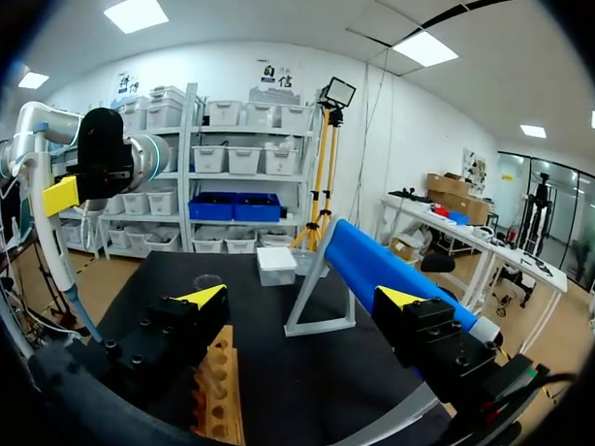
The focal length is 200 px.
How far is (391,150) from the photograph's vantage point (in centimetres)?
252.0

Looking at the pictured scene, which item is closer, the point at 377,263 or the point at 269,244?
the point at 377,263

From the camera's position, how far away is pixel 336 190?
8.247ft

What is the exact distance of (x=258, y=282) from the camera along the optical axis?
0.585 m

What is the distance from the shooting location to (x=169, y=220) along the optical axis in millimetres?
1693

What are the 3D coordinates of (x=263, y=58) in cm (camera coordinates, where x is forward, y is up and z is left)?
(181.1, 192.8, 42.2)

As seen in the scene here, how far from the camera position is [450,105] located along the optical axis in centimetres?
248.1

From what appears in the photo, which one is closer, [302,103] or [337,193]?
[302,103]

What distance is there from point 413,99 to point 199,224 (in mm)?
3453

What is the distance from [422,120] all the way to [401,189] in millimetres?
1198

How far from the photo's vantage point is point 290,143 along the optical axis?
1571 mm

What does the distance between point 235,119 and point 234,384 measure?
1816 mm

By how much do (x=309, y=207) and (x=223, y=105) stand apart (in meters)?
1.238

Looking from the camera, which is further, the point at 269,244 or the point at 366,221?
the point at 366,221

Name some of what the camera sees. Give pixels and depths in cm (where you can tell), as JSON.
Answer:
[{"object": "yellow tripod", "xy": [323, 183]}, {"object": "lamp", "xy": [336, 91], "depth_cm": 138.5}, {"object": "walls", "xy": [395, 126], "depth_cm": 242.2}]

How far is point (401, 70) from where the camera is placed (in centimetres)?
198.6

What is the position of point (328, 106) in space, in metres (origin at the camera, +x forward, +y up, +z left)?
(1.496, 0.974, -0.251)

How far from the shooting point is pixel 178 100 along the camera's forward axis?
1494mm
